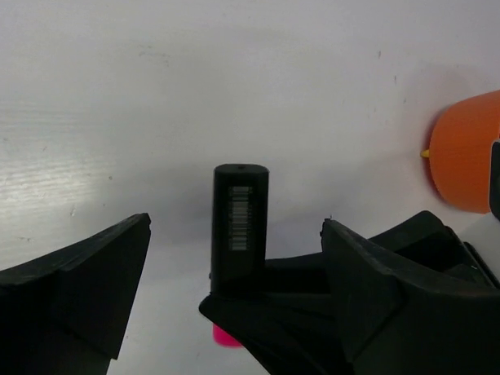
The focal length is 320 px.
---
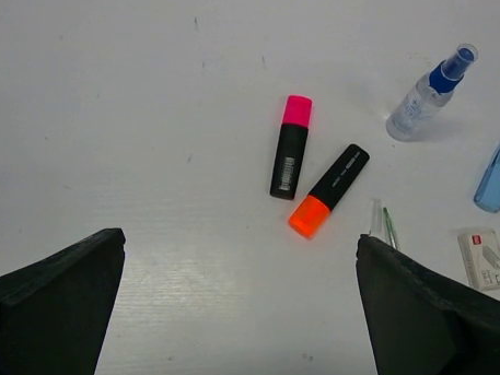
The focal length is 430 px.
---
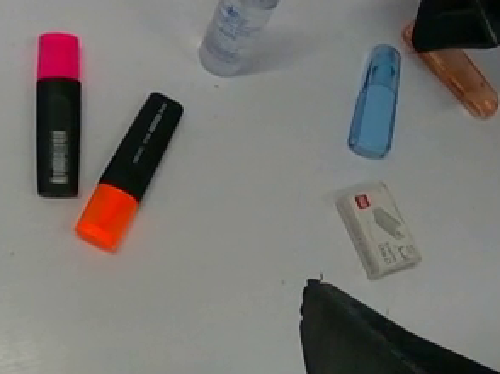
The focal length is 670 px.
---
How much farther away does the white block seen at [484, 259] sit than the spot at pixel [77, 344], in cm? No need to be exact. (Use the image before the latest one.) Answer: 28
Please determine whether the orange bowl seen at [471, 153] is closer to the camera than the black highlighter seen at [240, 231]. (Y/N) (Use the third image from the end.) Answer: N.
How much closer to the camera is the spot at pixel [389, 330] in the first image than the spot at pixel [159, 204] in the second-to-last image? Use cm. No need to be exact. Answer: 32
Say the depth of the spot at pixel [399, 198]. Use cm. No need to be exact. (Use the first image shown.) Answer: 39
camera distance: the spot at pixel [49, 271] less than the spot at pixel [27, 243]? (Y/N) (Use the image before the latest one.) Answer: Y.
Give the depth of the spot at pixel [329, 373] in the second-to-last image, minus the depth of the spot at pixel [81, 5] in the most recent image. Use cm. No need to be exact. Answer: -7
